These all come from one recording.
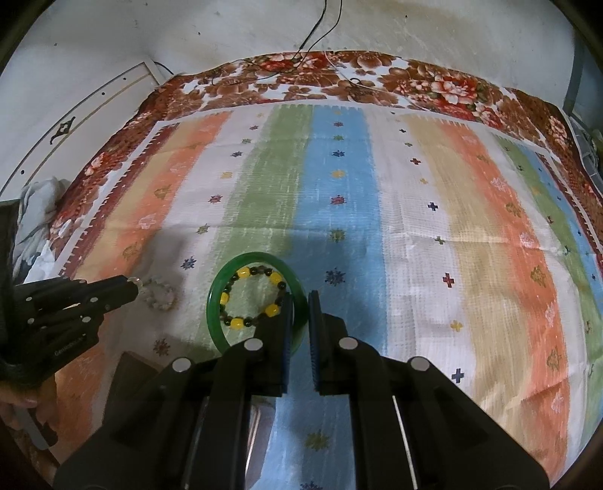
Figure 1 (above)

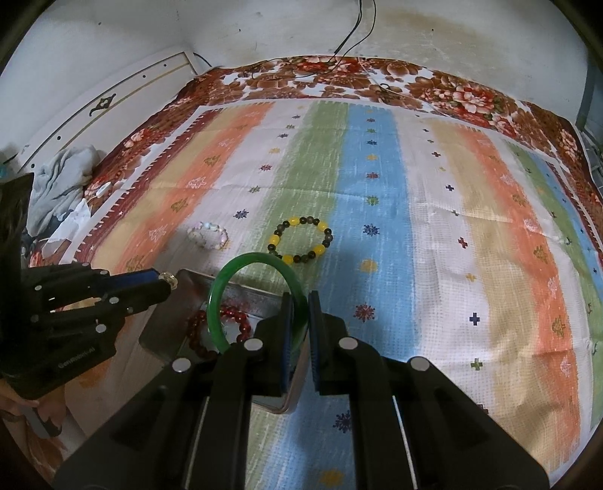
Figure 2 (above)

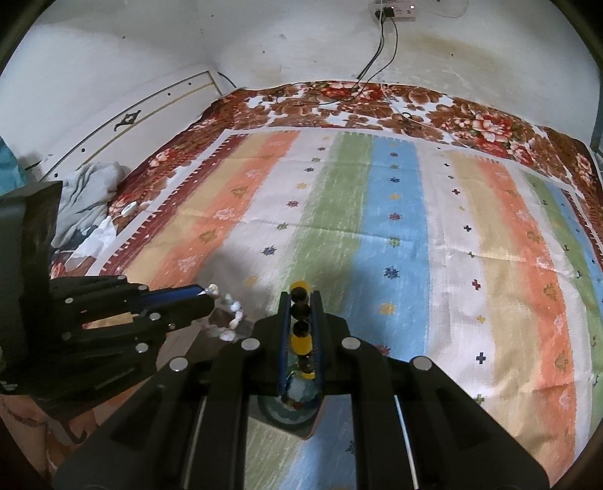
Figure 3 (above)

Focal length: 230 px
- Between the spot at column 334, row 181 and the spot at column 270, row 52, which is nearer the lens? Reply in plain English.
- The spot at column 334, row 181, I think.
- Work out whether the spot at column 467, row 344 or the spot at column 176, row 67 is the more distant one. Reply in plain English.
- the spot at column 176, row 67
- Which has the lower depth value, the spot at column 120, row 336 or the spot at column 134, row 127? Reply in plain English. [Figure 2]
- The spot at column 120, row 336, by the look of it.
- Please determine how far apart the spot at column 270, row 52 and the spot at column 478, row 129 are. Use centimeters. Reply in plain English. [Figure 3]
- About 99.7 cm, straight-line.
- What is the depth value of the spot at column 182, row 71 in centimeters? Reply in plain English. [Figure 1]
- 81.6 cm from the camera.
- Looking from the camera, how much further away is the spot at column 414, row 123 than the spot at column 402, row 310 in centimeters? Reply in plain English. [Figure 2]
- Just about 26.6 cm.
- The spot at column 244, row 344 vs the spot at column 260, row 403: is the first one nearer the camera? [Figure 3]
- Yep.
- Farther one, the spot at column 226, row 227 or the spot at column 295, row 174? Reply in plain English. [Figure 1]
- That's the spot at column 295, row 174.
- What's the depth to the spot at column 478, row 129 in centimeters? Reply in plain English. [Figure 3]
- Maybe 58.2 cm.
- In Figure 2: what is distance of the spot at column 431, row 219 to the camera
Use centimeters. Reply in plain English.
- Somewhere near 30.4 cm.
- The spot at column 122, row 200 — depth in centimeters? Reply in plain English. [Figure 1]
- Depth: 39.2 cm.
